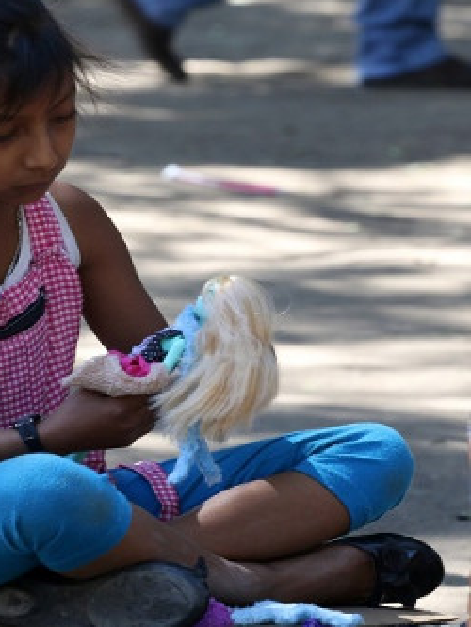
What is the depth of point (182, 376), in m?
5.605
